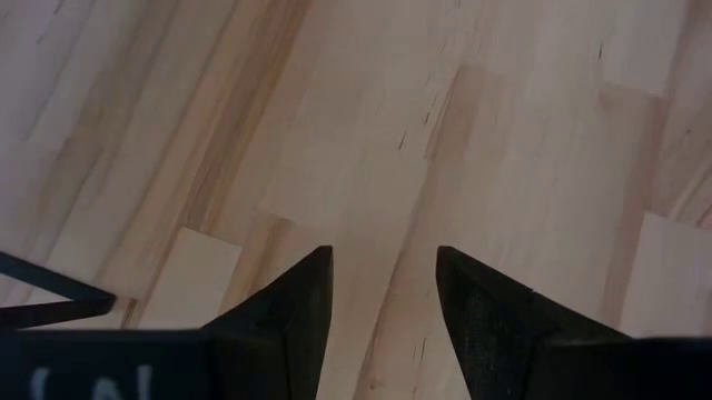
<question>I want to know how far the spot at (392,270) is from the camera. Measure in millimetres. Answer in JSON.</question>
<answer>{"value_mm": 223}</answer>
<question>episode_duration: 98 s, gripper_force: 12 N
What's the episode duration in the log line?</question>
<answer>98 s</answer>
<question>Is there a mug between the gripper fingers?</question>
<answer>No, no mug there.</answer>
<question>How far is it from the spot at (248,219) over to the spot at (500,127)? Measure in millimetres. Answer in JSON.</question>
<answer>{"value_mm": 174}</answer>
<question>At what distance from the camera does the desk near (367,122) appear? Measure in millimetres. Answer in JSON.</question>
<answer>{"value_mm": 238}</answer>
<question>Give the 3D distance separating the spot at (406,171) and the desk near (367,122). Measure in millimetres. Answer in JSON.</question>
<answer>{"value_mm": 41}</answer>
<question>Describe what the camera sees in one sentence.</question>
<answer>Two dark gripper fingers are over a light wood-plank surface, with a black angled piece at the left edge.</answer>
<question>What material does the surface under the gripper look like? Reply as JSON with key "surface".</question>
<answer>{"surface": "wood"}</answer>
